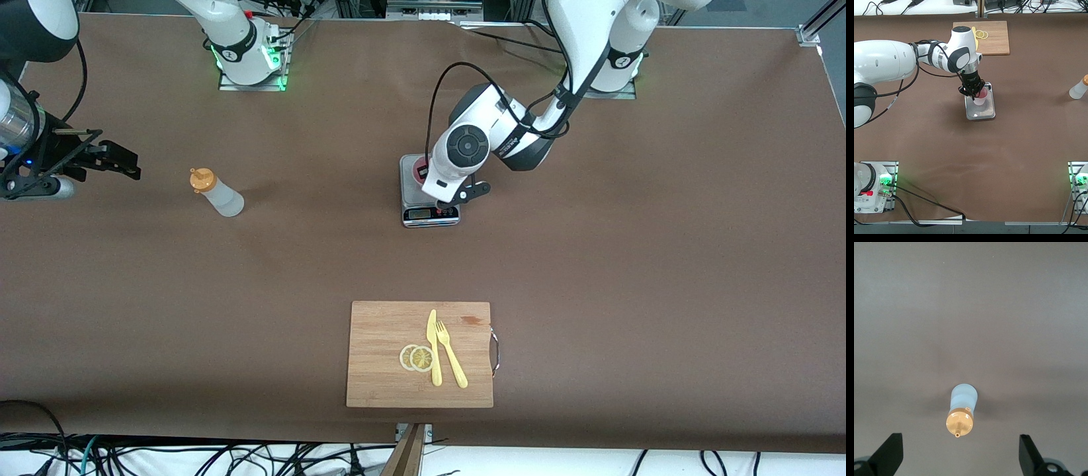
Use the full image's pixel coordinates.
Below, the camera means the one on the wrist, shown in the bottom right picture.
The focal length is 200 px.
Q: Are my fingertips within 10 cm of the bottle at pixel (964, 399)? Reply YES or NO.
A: NO
